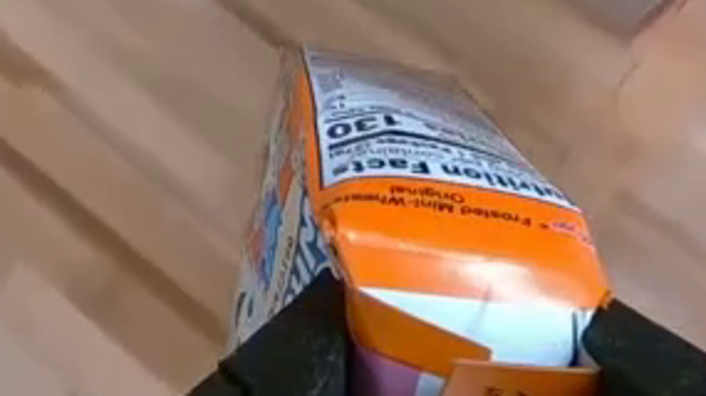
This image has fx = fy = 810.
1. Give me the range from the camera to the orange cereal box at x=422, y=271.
About 8.3 centimeters from the camera.
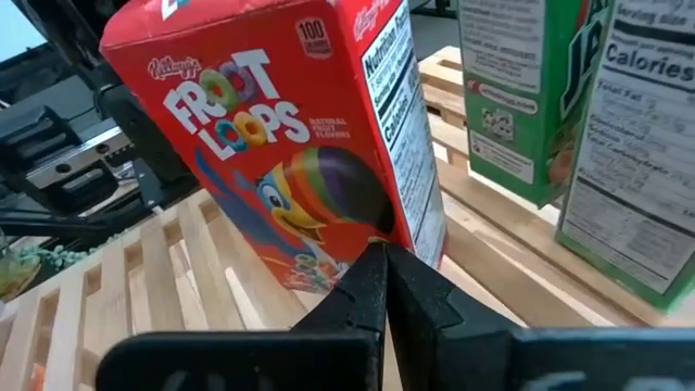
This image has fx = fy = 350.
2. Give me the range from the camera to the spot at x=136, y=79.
About 9.3 centimeters from the camera.
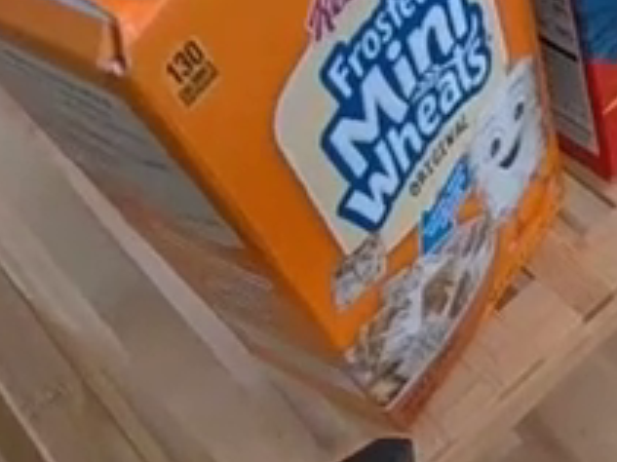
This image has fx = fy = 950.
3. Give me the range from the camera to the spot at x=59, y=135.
About 14.8 centimeters from the camera.
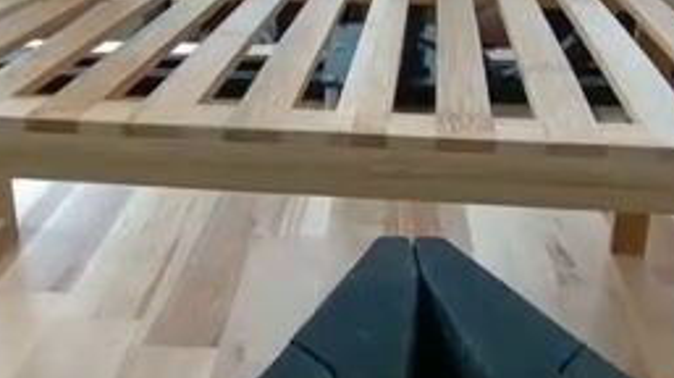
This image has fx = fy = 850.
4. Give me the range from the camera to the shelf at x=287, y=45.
About 28.4 centimeters from the camera.
